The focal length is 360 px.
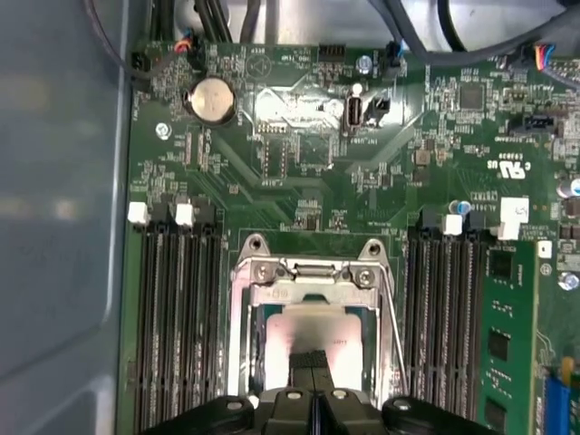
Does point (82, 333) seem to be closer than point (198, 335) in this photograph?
Yes

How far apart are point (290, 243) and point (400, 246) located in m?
0.051

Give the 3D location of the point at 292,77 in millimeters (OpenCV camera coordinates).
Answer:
(2, -69, 171)

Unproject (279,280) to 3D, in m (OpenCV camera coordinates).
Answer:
(-0.004, 0.027, 0.163)

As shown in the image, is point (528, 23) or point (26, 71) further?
point (528, 23)

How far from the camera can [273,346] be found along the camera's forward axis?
0.527ft

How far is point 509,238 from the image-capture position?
0.487ft

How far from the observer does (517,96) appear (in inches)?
6.69

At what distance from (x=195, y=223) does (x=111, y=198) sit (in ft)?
0.136

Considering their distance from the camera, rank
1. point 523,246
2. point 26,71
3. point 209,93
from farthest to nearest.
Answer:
point 209,93 → point 523,246 → point 26,71

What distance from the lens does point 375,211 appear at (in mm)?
170

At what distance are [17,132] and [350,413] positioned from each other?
0.411 feet

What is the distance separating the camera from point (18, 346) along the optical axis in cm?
10.9

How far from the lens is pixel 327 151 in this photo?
170mm

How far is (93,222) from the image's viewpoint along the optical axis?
0.149 metres

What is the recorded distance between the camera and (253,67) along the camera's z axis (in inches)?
6.75

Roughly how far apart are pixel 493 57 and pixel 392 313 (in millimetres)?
127

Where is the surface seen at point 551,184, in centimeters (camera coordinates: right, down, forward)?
(12.5, -1.7, 16.9)

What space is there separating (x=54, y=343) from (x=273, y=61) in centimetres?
14.9

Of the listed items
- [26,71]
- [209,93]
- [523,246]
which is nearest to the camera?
[26,71]

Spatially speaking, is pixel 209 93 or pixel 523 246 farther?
pixel 209 93

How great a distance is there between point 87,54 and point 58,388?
126 mm

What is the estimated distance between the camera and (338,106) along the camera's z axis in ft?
0.560
